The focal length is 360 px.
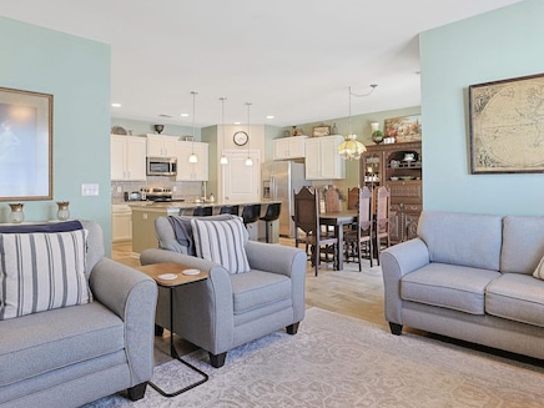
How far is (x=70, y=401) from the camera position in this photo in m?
1.81

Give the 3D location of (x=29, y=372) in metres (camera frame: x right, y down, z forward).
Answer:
(-1.09, 0.76, 1.67)

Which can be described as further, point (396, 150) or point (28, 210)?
point (396, 150)

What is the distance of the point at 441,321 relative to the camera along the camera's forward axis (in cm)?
269

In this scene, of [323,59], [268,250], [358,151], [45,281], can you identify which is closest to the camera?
[45,281]

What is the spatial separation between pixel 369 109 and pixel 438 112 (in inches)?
152

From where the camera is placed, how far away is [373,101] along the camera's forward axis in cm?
656

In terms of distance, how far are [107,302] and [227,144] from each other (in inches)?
266

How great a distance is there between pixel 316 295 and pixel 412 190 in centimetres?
362

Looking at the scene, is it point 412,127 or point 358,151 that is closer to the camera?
point 358,151

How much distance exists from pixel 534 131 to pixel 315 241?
8.92 ft

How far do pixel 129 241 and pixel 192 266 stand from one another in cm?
559

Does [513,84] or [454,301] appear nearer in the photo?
[454,301]

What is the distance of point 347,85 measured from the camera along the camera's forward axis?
216 inches

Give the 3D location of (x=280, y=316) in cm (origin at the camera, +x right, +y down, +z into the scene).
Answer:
(6, 84, 277)

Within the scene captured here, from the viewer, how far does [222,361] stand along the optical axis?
96.1 inches

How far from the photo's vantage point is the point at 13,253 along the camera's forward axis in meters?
2.06

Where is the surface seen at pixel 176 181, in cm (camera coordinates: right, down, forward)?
(-225, -54, 856)

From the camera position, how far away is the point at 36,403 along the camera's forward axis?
1716mm

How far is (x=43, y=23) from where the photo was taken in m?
3.28

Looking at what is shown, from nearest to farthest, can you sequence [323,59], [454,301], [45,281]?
[45,281], [454,301], [323,59]

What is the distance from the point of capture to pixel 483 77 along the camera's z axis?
322cm

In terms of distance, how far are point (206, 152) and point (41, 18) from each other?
5.66 metres
